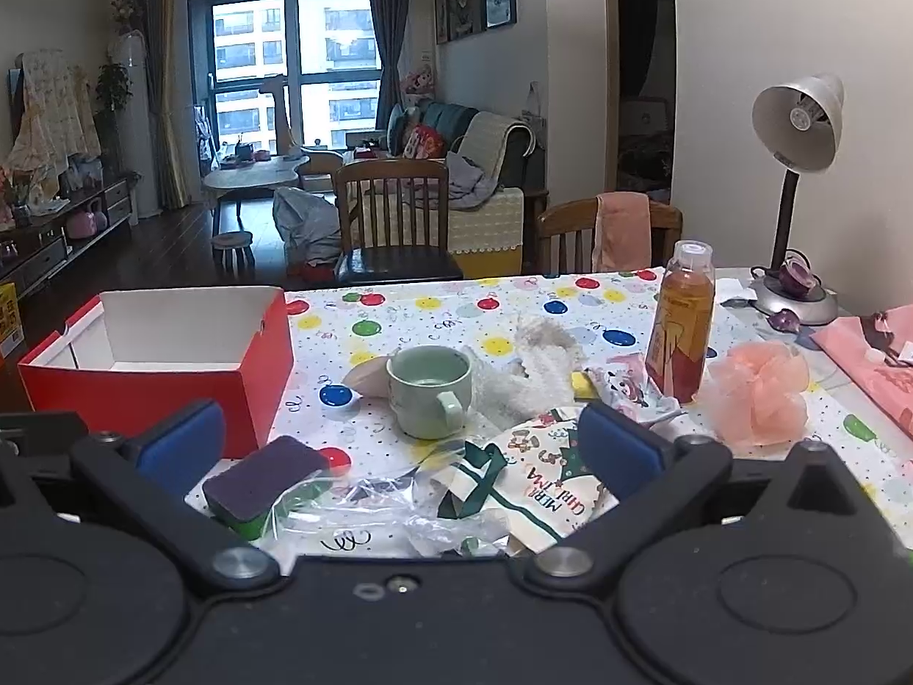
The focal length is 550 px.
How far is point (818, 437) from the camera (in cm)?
46.0
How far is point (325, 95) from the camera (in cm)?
515.6
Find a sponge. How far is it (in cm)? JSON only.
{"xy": [269, 483], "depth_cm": 43.9}
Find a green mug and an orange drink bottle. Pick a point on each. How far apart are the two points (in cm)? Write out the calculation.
Green mug: pixel (431, 391), depth ≈ 50.7 cm
Orange drink bottle: pixel (684, 336), depth ≈ 52.9 cm
Offset in the image plane ≈ 27.7 cm
Depth offset = 52.9 - 50.7 = 2.2 cm
Distance = √(offset in the image plane² + depth offset²) = √(27.7² + 2.2²) = 27.8 cm
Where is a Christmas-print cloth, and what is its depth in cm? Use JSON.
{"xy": [541, 468], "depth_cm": 44.3}
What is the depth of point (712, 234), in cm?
122.6
